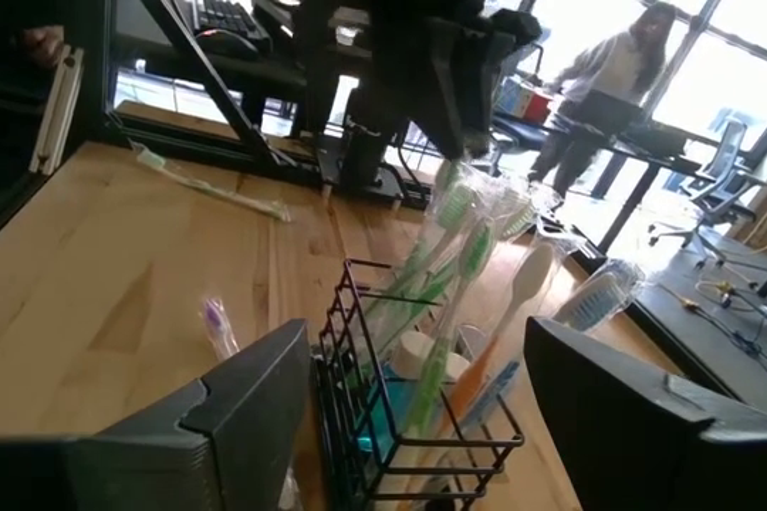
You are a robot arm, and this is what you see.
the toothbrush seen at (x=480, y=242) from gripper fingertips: 11.8 cm
